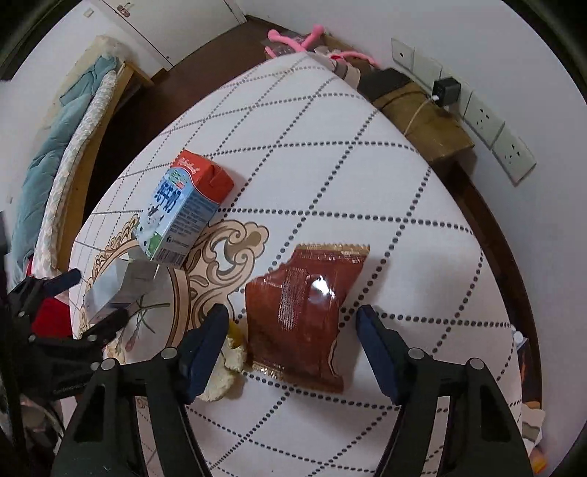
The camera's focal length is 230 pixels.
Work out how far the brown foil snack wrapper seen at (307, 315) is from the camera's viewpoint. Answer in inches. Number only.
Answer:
4.1
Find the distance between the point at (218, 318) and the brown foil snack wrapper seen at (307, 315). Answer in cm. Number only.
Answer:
4.2
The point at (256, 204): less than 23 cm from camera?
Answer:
Yes
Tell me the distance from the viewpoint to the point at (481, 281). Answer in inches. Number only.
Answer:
3.8
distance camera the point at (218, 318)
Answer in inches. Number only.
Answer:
3.8
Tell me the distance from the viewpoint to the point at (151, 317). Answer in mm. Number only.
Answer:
172
